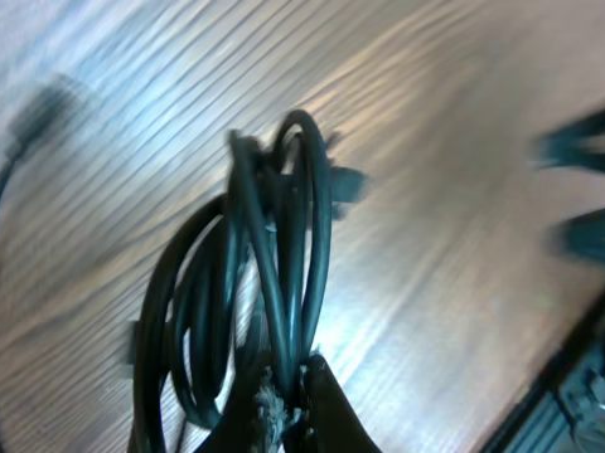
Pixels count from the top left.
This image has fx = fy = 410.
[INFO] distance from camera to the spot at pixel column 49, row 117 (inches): 8.5
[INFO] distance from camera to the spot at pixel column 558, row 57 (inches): 15.0
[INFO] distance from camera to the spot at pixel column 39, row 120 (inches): 8.5
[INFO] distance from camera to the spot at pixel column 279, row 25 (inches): 10.4
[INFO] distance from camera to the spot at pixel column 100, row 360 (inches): 9.5
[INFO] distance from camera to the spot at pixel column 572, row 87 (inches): 15.5
